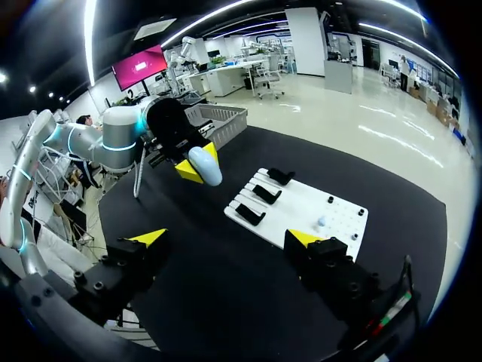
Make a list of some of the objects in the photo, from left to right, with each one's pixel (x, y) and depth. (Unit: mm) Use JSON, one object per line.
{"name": "pink monitor screen", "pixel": [135, 69], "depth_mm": 1196}
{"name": "white desk", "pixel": [222, 81], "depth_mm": 3398}
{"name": "gray plastic crate", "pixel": [229, 121], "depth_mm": 497}
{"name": "black plastic clip", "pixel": [243, 210], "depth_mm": 315}
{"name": "white office chair", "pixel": [269, 78], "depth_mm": 2637}
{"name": "black plastic clip", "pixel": [270, 198], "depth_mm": 326}
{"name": "black plastic clip", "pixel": [283, 179], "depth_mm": 347}
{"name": "white pegboard", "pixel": [302, 207], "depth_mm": 308}

